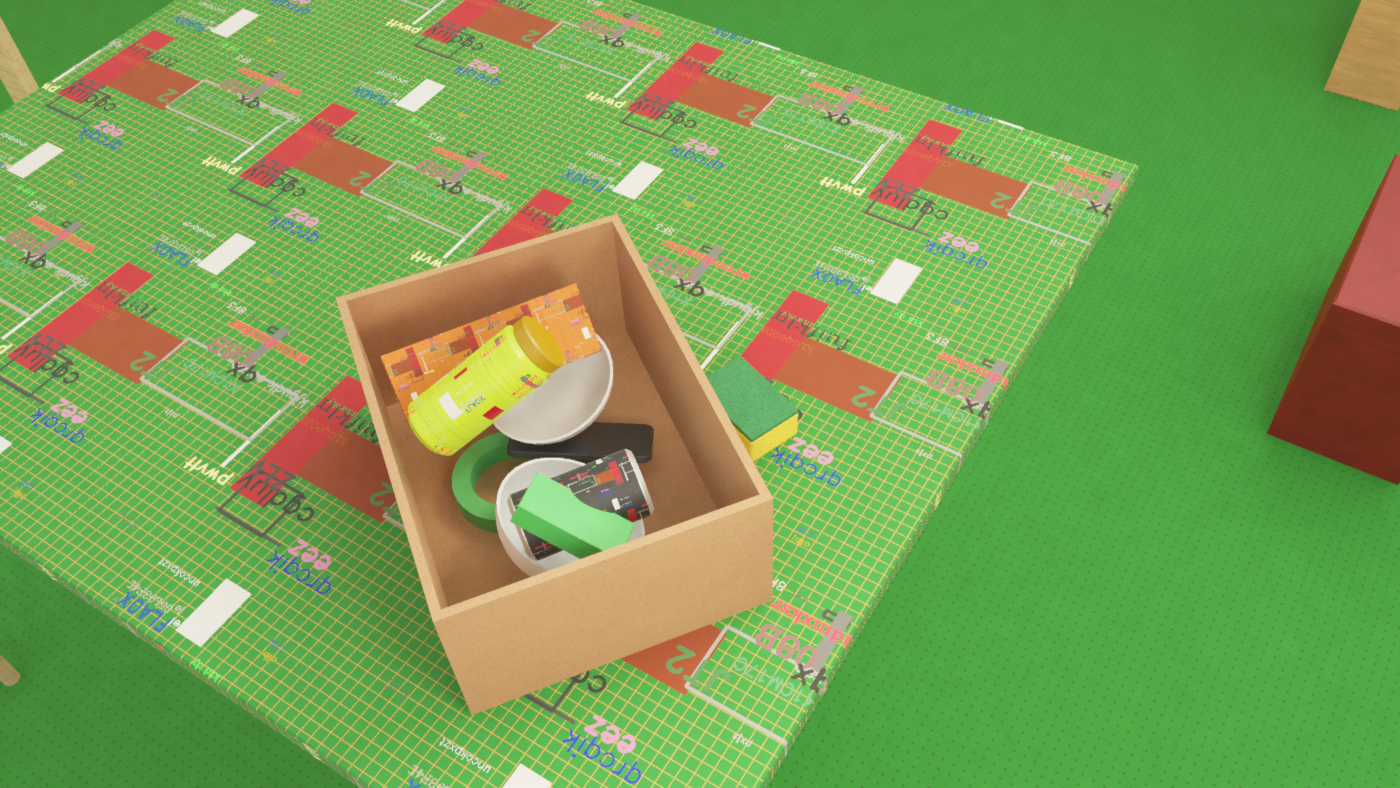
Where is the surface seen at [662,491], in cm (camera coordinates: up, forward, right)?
(-10.1, 126.5, -3.9)

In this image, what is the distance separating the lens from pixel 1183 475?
2353 mm

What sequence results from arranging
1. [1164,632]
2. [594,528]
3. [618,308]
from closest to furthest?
[594,528], [618,308], [1164,632]

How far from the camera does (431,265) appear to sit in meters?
1.50

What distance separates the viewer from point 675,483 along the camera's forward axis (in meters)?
1.27

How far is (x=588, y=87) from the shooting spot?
5.644ft

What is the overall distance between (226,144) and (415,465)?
2.150 ft

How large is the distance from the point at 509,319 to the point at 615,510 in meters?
0.23

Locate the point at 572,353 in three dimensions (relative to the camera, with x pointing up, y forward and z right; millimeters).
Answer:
(40, 1203, -125)

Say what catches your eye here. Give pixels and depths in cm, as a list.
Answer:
- sponge (754,407): 128.3 cm
- box (568,520): 107.9 cm

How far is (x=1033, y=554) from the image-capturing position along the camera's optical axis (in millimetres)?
2253

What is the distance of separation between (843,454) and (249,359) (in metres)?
0.69

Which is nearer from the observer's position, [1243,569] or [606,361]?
[606,361]

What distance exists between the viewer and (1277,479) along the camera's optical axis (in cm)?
233.8

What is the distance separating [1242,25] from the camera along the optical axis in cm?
328.5

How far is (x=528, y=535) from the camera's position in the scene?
1093 mm

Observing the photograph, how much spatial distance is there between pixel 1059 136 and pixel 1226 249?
1.670 ft

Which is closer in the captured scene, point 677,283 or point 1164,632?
point 677,283
